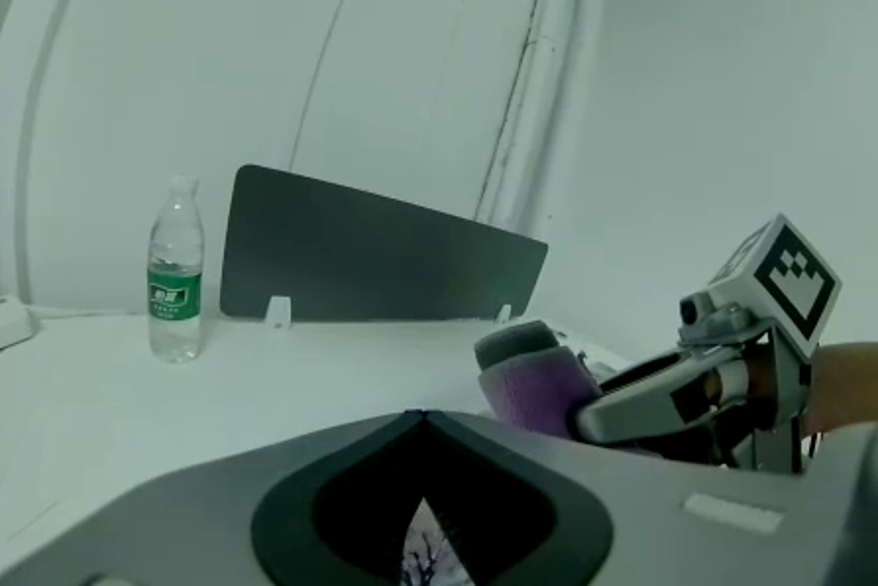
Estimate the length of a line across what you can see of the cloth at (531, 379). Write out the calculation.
Actual span ≈ 7.4 cm
Edges: (483, 337), (575, 418)
Apparent span = sqrt((575 - 483)^2 + (418 - 337)^2) = 123 px
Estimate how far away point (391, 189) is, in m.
0.646
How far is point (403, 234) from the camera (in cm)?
54.9
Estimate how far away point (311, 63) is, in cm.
45.9
